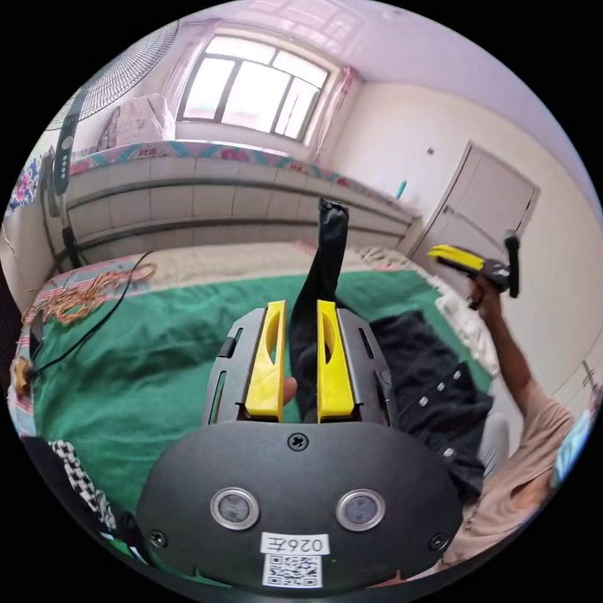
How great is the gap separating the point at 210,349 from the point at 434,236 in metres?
3.153

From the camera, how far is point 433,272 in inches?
92.81

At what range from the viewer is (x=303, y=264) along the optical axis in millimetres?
744

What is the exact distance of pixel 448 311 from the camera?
85.6 centimetres

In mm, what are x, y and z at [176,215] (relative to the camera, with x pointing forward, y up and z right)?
(847, 568, -785)

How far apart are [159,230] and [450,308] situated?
6.104 feet

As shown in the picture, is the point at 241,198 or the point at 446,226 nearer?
the point at 241,198

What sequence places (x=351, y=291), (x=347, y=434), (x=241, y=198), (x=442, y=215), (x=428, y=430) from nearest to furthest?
(x=347, y=434), (x=428, y=430), (x=351, y=291), (x=241, y=198), (x=442, y=215)

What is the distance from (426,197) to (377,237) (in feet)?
3.977

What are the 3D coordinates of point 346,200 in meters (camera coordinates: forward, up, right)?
(1.469, 1.010, 0.402)

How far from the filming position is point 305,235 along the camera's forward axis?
5.126ft

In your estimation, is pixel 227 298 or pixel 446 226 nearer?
pixel 227 298

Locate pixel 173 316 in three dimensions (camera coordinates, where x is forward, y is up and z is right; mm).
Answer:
(366, -22, -319)

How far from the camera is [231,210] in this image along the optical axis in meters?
1.037

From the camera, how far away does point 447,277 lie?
2203 mm

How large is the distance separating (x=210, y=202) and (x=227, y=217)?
0.528ft

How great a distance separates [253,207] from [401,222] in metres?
2.240

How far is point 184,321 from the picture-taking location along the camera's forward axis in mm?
368

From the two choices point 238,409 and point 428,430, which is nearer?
point 238,409

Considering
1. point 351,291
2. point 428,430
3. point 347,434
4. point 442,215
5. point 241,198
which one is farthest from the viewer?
point 442,215

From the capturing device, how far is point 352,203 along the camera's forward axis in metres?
1.537

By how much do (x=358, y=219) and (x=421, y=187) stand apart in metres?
1.626

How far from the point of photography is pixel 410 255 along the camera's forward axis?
259.3 cm
